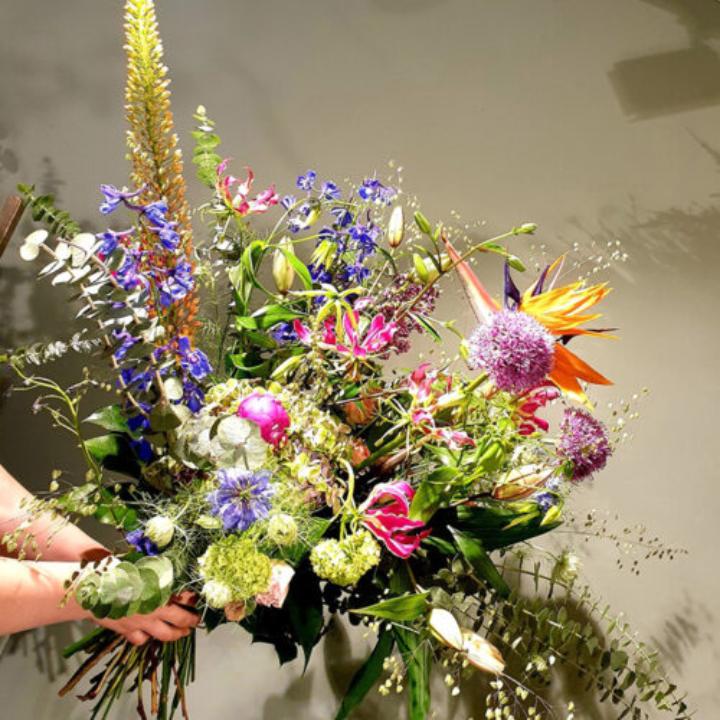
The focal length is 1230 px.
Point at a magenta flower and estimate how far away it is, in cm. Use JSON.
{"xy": [353, 336], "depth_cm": 119.8}
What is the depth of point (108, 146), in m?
1.59
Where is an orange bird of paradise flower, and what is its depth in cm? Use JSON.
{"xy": [549, 316], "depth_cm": 114.7}
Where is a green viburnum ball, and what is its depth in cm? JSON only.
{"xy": [236, 568], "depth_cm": 110.5}
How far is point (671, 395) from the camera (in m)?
1.58
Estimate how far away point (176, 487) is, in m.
1.22
